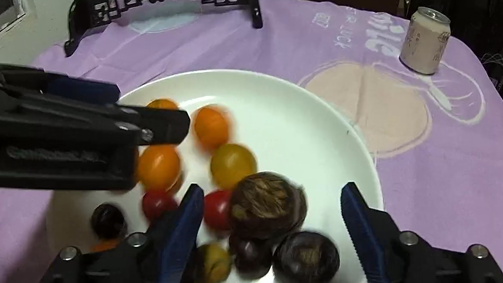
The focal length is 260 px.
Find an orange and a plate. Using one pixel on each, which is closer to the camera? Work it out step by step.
Orange: pixel (211, 121), depth ~ 19.8 cm
Plate: pixel (298, 138), depth ~ 23.0 cm
Compare the depths: 19.8 < 23.0
Closer: orange
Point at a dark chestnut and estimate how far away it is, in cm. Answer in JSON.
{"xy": [307, 258], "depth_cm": 13.9}
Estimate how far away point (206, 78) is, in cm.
25.6
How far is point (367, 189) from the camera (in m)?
0.17
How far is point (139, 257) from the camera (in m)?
0.07
